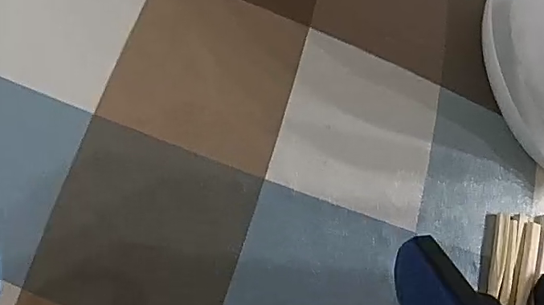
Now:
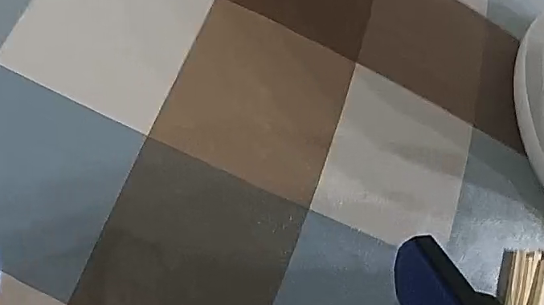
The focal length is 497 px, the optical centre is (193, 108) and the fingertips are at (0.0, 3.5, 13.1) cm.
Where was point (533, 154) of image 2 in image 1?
[508, 112]
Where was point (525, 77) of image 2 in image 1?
[493, 33]
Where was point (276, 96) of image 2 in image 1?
[225, 66]
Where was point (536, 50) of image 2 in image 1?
[502, 3]
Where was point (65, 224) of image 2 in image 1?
[18, 207]
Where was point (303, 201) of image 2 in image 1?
[258, 172]
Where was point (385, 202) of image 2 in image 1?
[347, 169]
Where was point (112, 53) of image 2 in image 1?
[56, 35]
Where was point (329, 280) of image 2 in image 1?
[292, 253]
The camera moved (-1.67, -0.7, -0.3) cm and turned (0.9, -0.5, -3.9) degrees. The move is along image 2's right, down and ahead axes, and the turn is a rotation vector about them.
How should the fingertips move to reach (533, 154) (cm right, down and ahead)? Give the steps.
Same point in image 1: (508, 112)
Lens distortion: too large to triangulate
Depth by eye ≈ 18.1 cm
Right of the camera ≈ 15.0 cm
Down from the camera ≈ 2.0 cm
Offset = (right, down, depth) - fingertips = (15.0, 2.0, 18.1) - (0.0, 3.5, 13.1) = (15.0, -1.5, 5.0) cm
Between the fingers? no
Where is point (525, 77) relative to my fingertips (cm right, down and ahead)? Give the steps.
Same point in image 1: (493, 33)
Lens distortion: too large to triangulate
Depth by eye ≈ 18.7 cm
Right of the camera ≈ 14.9 cm
Down from the camera ≈ -1.4 cm
Offset = (right, down, depth) - fingertips = (14.9, -1.4, 18.7) - (0.0, 3.5, 13.1) = (14.9, -4.9, 5.6) cm
Between the fingers? no
